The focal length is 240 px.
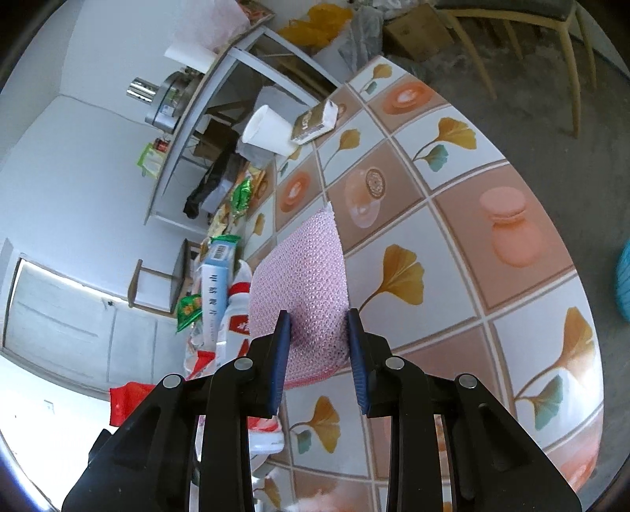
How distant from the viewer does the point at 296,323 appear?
4.56 inches

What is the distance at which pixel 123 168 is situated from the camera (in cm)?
161.1

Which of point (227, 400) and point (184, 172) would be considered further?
point (184, 172)

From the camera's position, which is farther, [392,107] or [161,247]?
[161,247]

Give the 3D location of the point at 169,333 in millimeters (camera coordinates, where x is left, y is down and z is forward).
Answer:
(1379, 641, 1826)

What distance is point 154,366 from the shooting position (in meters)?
1.62

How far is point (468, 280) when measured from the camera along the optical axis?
14.1 cm

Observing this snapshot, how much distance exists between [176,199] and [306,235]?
1.92 m

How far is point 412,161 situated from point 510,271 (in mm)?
136

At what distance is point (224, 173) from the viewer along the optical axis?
1239mm

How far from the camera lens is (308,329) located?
0.363 ft

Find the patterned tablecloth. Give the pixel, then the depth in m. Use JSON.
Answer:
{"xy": [452, 244], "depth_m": 0.156}

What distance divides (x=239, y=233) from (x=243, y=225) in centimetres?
1.8

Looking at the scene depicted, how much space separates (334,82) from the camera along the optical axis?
3.601ft

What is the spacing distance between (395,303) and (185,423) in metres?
0.16

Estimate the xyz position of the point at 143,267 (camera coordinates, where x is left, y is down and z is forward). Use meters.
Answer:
(1.340, 0.038, 1.479)

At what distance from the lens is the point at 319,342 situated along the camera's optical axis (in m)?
0.11

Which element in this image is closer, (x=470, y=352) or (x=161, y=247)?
(x=470, y=352)
